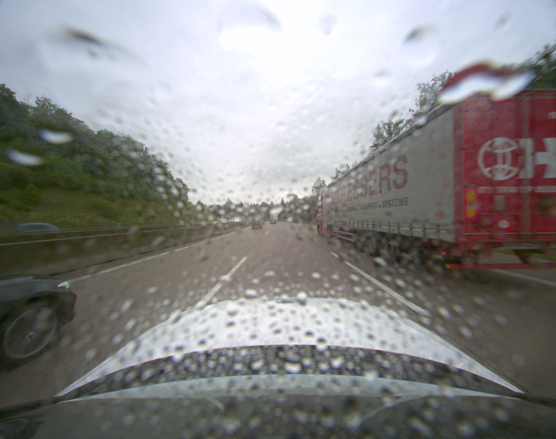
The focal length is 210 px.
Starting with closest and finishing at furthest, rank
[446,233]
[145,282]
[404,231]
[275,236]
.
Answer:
[446,233] < [145,282] < [404,231] < [275,236]

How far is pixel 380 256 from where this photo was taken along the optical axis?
730cm

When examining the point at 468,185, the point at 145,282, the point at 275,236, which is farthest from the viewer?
the point at 275,236

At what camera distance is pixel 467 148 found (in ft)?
12.1

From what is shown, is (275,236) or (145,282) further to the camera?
(275,236)

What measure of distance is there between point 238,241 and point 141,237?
619 cm

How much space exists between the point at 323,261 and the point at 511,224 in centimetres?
475

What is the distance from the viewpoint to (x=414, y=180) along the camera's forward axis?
5419 mm

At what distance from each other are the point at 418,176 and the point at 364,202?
341 centimetres

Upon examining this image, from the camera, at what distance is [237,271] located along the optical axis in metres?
6.25

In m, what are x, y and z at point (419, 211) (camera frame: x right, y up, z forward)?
(3.46, 0.17, 5.24)

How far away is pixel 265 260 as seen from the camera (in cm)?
773

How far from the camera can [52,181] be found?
35.3 m

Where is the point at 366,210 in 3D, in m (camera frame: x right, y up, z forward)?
(3.46, 0.32, 8.51)

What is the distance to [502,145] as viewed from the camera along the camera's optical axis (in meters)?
3.40

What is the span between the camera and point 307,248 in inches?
419

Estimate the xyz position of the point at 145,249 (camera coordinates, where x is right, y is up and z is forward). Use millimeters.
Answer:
(-6521, -1494, 9980)

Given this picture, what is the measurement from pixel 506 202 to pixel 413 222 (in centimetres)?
212

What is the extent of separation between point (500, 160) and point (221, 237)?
58.7ft

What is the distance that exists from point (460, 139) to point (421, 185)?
1544mm

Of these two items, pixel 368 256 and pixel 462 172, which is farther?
pixel 368 256

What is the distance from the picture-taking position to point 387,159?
6.81m

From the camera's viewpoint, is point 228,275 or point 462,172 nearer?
point 462,172
